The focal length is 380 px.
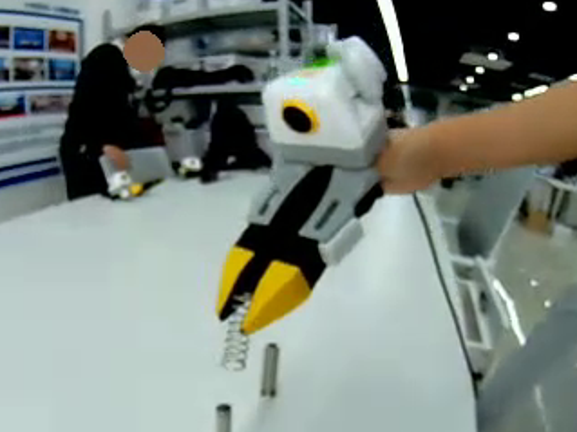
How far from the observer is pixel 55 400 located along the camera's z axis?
0.955 feet

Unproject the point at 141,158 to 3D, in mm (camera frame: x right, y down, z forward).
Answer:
(-615, -261, 1549)

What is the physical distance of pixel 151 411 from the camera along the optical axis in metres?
0.304

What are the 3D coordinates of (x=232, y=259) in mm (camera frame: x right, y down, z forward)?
(-37, 29, 251)

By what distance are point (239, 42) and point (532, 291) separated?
10.564ft

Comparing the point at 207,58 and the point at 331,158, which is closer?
the point at 331,158

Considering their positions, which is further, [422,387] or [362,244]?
[362,244]

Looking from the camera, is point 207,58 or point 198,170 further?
point 207,58

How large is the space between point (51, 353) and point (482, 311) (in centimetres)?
78.2

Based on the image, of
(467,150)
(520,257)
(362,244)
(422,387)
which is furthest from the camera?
(520,257)

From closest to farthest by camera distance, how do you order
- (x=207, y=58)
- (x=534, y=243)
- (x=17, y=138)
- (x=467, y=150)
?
(x=467, y=150), (x=17, y=138), (x=207, y=58), (x=534, y=243)

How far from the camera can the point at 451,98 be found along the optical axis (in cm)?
469.7

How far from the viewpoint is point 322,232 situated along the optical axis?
237mm

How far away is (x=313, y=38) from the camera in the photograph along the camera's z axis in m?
3.047

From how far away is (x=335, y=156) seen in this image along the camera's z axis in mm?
257

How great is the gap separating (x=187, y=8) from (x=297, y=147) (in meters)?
2.751

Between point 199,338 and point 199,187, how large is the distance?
3.543 ft

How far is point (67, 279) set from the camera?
566 mm

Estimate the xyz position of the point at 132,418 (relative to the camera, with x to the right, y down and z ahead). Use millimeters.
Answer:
(-136, 183, 291)

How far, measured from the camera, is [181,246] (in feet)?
2.490

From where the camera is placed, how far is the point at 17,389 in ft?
0.956

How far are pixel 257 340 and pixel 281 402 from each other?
0.115 meters

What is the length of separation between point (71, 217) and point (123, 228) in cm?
23.4
